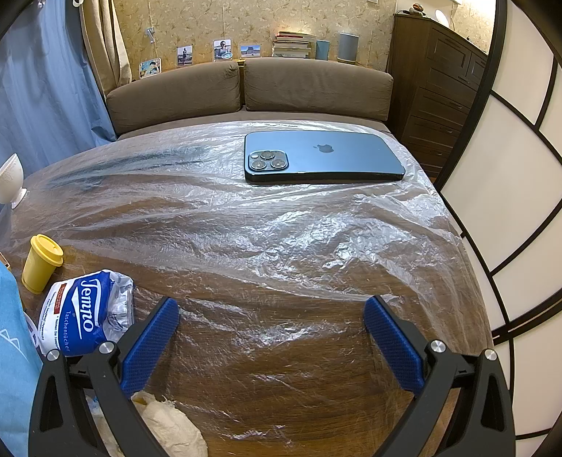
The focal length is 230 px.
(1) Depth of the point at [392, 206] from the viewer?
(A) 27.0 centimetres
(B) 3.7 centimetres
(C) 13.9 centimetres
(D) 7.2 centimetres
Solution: (C)
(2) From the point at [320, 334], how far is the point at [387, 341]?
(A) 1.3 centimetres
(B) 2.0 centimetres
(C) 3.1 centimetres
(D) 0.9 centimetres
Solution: (C)
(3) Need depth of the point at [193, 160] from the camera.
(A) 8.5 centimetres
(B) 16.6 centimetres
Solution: (B)
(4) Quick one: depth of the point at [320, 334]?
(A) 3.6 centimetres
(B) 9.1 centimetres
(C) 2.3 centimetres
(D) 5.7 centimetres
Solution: (B)
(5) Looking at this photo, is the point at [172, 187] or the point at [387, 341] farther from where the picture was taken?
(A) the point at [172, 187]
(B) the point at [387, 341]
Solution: (A)
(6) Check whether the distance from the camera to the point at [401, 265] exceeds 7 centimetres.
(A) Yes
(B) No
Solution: (A)
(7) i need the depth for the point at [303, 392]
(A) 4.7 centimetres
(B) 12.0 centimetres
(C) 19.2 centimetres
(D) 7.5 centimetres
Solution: (D)
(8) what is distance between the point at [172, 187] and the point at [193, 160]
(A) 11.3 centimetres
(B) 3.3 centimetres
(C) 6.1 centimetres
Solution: (B)
